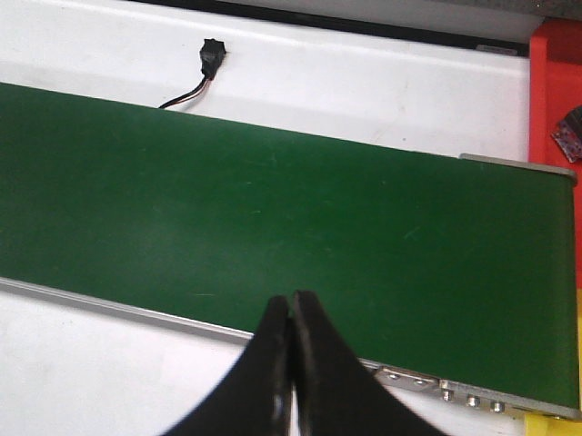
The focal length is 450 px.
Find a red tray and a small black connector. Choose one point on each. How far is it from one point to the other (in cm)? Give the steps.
Red tray: at (556, 43), depth ≈ 41.4 cm
Small black connector: at (213, 52), depth ≈ 44.0 cm
Gap across the image ≈ 32.0 cm
Depth gap = 44.0 − 41.4 = 2.6 cm
Straight-line distance = √(gap across the image² + depth gap²) = √(32.0² + 2.6²) = 32.1 cm
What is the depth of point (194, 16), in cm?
48.1
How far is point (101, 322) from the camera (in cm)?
34.7
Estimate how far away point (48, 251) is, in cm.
30.0
